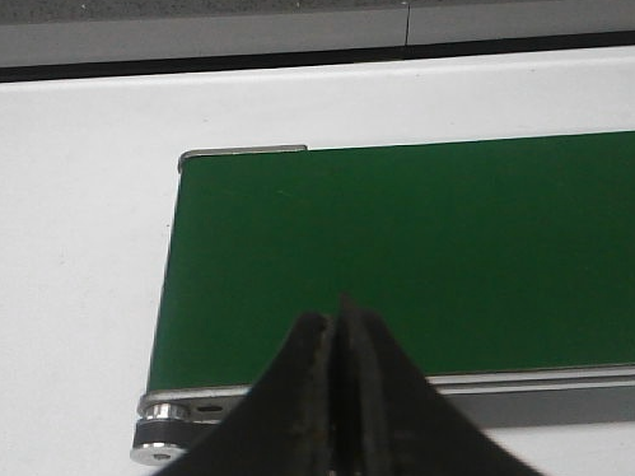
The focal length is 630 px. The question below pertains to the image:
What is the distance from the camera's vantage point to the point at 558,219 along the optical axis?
34.2 centimetres

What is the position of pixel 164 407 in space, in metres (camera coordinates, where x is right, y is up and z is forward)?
(-0.070, -0.078, 0.297)

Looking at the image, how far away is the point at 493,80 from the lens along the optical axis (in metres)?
0.51

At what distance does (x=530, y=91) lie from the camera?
501 mm

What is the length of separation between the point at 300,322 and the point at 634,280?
26.4 centimetres

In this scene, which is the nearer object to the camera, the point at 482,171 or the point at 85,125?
the point at 482,171

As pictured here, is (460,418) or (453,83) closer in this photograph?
(460,418)

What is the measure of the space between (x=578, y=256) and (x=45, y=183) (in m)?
0.37

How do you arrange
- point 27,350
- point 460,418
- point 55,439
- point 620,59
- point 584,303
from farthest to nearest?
1. point 620,59
2. point 27,350
3. point 55,439
4. point 584,303
5. point 460,418

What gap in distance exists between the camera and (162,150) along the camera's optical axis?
0.48 metres

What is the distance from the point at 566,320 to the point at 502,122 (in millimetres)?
221

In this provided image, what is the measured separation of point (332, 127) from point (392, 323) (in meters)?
0.22

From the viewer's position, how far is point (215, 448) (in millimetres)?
69

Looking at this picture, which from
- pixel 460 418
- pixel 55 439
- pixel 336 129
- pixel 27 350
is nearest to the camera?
pixel 460 418

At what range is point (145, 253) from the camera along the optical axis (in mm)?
425

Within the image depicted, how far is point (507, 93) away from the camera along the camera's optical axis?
1.646 feet

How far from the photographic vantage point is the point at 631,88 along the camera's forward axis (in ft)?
1.63

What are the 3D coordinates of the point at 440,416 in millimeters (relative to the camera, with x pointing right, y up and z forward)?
(15, -21, 76)

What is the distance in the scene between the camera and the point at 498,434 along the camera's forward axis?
13.51 inches

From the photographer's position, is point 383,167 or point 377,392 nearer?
point 377,392

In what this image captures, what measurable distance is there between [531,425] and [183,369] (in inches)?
7.42

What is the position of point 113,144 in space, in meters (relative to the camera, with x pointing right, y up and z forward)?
(-0.157, 0.073, 0.489)

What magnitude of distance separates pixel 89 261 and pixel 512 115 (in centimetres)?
33.0
